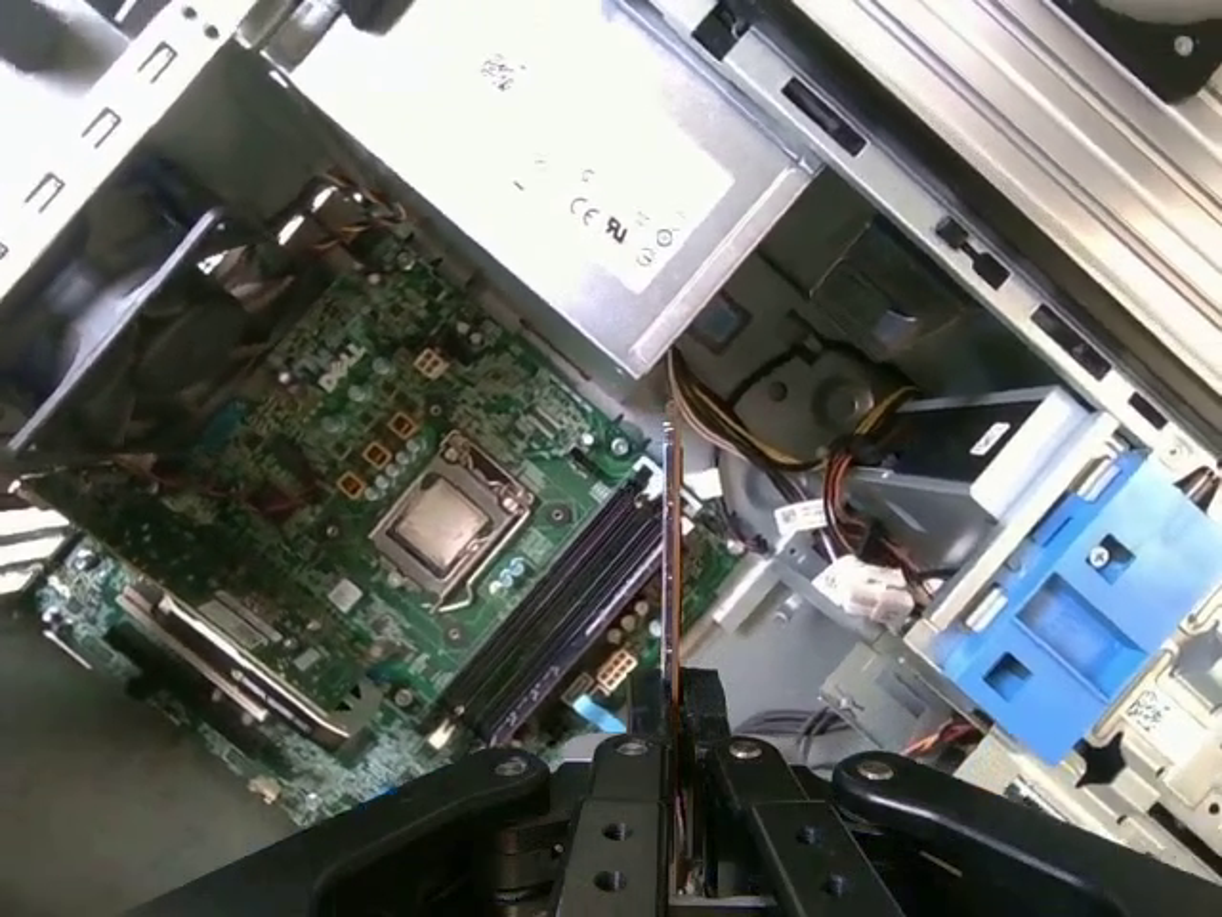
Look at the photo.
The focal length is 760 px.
**If the blue bracket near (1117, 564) were perfectly sharp in this shot, would any blur on the processor socket come from it being in front of the focus or behind the focus?**
behind the focus

**To push the blue bracket off the nearer of the photo's left and right edges, which side of it do I poke, left or right?**
left

**Would a gripper entering from the right border of the photo reach the blue bracket sooner than one entering from the left border?**
yes

**If the processor socket were put where the blue bracket is and the blue bracket where the processor socket is, would the blue bracket be moving away from the camera?**
yes

